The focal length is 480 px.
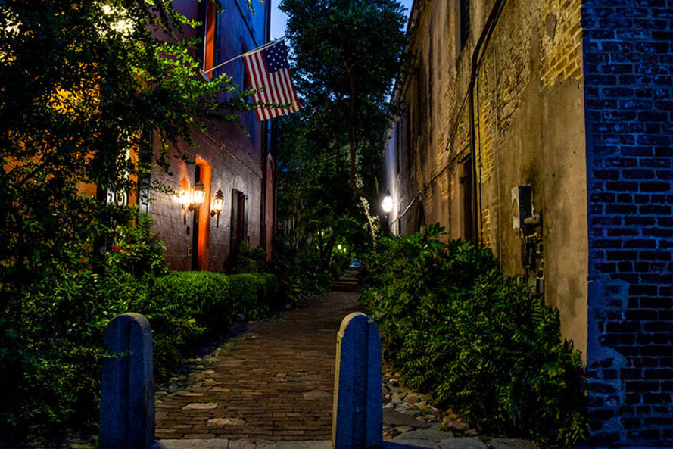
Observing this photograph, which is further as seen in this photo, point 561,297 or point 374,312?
point 374,312

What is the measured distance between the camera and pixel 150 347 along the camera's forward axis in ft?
11.8

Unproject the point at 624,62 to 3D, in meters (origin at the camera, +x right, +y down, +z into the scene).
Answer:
(2.30, -1.30, 3.92)

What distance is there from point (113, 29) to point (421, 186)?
10276mm

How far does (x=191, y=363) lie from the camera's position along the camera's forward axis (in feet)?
21.0

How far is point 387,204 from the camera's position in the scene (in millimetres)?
17243

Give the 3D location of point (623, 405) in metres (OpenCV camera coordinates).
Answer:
(2.17, 1.37, 3.71)

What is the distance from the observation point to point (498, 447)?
362 cm

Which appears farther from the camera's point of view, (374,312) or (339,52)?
(339,52)

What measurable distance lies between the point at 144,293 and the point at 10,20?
2707 mm

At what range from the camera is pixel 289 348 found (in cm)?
768

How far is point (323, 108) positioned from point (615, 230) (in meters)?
13.7

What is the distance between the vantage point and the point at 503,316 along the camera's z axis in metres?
4.34

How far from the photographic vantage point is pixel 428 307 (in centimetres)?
560

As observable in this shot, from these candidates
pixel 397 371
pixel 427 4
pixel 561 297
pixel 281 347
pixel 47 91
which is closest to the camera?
pixel 47 91

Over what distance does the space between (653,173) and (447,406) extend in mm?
2717

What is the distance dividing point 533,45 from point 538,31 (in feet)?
0.52

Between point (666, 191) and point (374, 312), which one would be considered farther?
point (374, 312)

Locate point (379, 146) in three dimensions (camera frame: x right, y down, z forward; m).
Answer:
(1.84, -3.35, 20.71)

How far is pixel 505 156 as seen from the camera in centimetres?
600

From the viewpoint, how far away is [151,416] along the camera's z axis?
356 centimetres

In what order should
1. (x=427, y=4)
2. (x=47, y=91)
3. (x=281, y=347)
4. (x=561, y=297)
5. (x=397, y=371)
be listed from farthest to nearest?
(x=427, y=4), (x=281, y=347), (x=397, y=371), (x=561, y=297), (x=47, y=91)

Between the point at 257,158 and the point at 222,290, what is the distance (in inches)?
337
